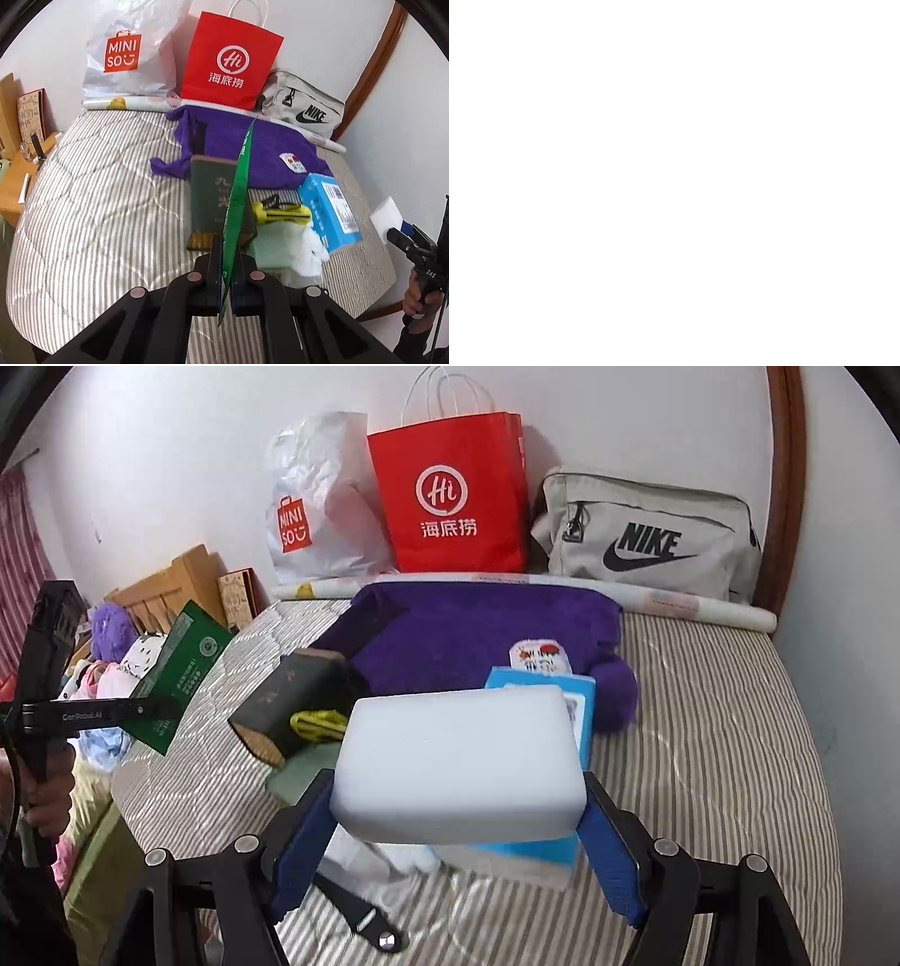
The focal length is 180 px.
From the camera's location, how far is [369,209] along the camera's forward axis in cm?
46.2

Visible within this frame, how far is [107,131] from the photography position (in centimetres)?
31.7

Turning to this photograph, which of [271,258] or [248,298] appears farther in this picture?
[271,258]

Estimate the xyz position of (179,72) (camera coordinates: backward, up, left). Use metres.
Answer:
(-0.437, 0.315, 0.127)

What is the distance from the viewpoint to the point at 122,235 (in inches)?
8.13

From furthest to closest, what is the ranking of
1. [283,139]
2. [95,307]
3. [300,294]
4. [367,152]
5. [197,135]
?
[367,152] > [283,139] > [197,135] > [95,307] > [300,294]

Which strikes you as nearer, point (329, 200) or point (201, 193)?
point (201, 193)

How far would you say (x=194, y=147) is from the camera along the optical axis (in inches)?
13.59

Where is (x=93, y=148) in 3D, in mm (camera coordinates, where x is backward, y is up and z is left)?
(-281, 69, 252)

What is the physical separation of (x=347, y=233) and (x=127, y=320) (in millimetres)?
333

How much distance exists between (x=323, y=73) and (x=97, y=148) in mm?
790

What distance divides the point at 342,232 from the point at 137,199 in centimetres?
33.7

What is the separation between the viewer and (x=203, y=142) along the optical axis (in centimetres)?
37.2

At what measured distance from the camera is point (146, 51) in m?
0.291

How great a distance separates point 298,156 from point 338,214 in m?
0.212

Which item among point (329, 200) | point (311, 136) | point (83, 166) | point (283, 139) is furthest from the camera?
point (311, 136)

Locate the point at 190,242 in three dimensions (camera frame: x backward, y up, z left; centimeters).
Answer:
(-20.2, -7.1, 4.1)

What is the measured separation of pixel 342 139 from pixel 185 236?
863mm

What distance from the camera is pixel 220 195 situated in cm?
21.9

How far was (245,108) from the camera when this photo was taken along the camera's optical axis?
1.719 ft

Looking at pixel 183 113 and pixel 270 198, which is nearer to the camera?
pixel 270 198

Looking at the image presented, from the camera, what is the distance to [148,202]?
0.252m
